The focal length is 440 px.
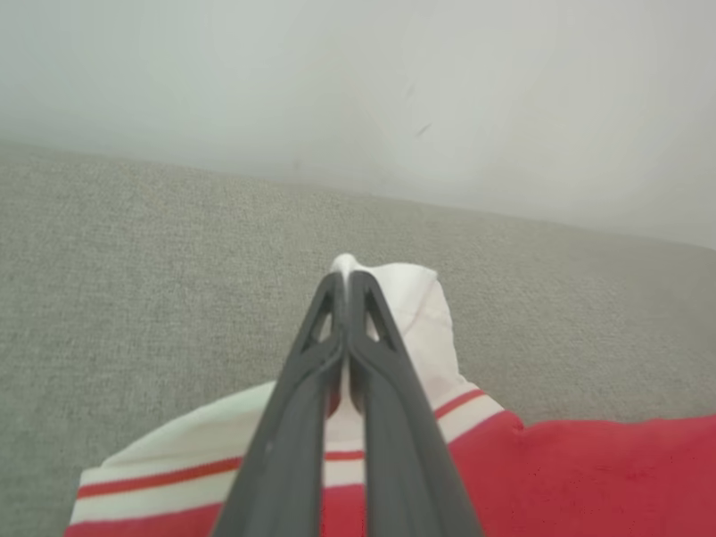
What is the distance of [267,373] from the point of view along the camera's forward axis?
181 millimetres

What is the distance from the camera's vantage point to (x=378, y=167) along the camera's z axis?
1.572 ft

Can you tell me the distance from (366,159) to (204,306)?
31.4 centimetres

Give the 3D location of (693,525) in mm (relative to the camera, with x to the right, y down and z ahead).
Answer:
(165, 127, 208)

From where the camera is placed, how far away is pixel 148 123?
1.254 feet

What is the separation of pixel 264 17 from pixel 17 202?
9.51 inches

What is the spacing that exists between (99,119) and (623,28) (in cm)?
50.6

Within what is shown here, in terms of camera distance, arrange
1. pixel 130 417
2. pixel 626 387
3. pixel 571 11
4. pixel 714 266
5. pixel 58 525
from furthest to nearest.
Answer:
pixel 714 266 > pixel 571 11 > pixel 626 387 > pixel 130 417 > pixel 58 525

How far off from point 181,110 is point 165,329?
27.4 centimetres

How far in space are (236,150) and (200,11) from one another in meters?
0.124

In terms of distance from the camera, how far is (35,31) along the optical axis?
1.022ft

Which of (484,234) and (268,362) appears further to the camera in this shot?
(484,234)

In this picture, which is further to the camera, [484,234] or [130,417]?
[484,234]

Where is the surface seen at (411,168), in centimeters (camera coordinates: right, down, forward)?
(6.0, -11.2, 49.0)

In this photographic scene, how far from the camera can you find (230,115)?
0.398m

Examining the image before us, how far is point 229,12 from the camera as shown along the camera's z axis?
340mm

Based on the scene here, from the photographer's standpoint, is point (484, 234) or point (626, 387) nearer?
point (626, 387)

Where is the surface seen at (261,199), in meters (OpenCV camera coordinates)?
(-0.064, -0.046, 0.287)

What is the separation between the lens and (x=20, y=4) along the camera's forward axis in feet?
0.977

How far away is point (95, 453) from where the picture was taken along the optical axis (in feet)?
0.450

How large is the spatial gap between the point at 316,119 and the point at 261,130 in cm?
5.5

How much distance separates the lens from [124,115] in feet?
1.223

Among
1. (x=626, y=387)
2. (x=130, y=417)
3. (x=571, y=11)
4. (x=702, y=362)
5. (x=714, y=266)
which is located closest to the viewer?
(x=130, y=417)
